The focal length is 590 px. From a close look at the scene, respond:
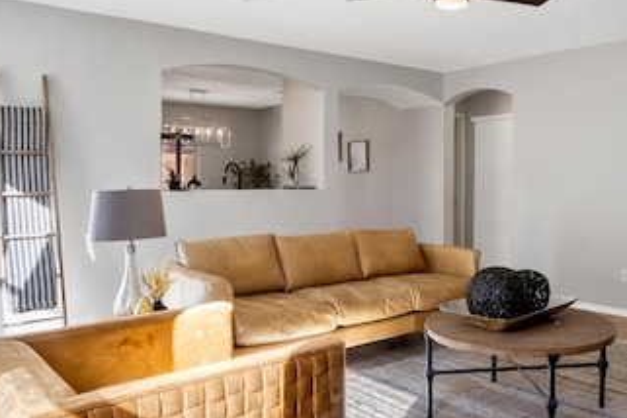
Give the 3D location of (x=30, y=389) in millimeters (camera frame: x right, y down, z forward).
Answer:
(-685, 448, 1659)

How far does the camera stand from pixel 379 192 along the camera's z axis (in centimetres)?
839

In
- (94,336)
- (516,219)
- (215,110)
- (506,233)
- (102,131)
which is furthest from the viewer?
(215,110)

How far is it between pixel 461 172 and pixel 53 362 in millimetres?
6225

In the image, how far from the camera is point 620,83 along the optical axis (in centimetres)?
500

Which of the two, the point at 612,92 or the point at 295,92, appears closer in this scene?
the point at 612,92

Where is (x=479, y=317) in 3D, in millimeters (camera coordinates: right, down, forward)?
(838, 543, 2875)

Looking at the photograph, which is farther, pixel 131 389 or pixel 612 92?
pixel 612 92

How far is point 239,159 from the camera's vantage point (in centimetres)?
1132

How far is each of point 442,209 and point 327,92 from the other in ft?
7.70

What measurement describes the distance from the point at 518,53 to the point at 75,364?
5045 mm

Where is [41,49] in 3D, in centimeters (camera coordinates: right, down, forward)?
(-195, -119, 478)

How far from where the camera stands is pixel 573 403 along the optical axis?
123 inches

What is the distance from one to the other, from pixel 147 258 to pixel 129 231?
6.70 ft

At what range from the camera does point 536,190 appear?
586cm

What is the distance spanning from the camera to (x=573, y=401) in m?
3.15

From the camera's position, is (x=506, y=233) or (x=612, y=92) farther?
(x=506, y=233)

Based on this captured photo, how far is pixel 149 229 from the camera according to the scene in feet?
10.7

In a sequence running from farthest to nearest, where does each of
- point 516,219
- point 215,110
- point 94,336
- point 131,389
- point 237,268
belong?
1. point 215,110
2. point 516,219
3. point 237,268
4. point 94,336
5. point 131,389

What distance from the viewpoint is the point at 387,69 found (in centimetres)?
653

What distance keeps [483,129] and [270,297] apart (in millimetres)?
4571

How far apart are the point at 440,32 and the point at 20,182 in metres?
3.45

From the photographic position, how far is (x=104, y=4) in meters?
4.71
